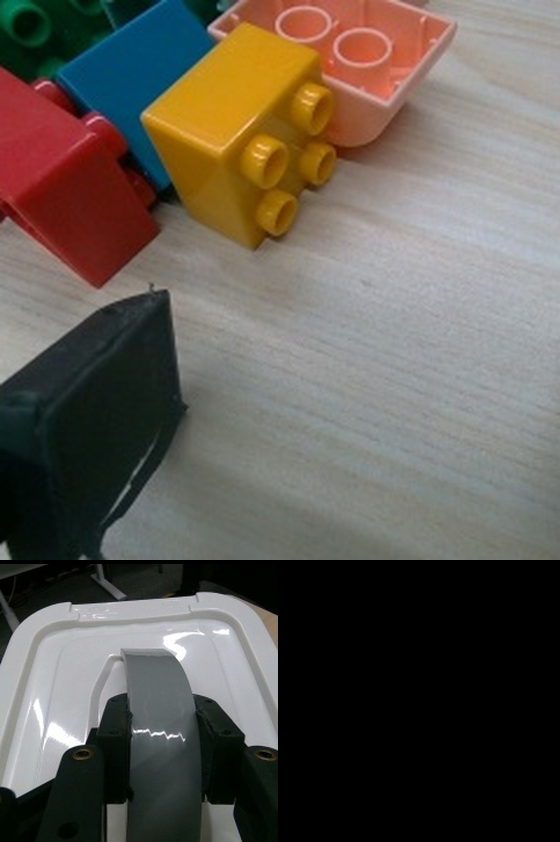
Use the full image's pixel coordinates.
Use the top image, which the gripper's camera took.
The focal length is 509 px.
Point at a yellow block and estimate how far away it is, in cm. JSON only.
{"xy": [241, 129], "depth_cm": 8.9}
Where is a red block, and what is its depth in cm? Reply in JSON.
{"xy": [38, 171], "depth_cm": 8.6}
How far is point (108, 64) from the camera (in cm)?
10.1
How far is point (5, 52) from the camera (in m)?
0.119
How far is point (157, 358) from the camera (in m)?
0.075
